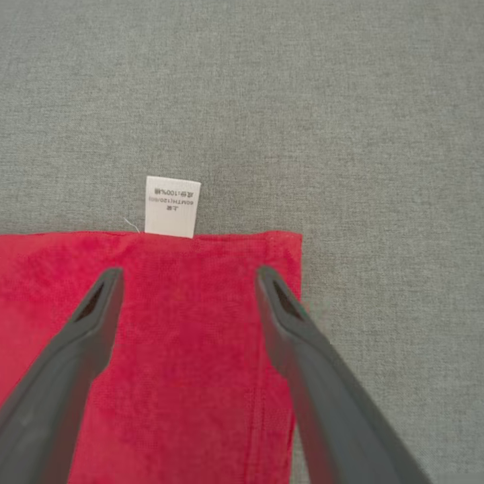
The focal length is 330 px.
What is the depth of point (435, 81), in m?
0.190
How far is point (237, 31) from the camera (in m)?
0.211
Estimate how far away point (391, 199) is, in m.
0.173
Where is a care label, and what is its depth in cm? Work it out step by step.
Pixel: (171, 206)
Endpoints: (145, 203), (196, 210)
Span in the image = √((196 - 145)² + (210 - 203)²) = 51 px
Actual span ≈ 2.5 cm
Distance = focal length × actual span / span in the image = 330 × 2.5 / 51 = 16.2 cm
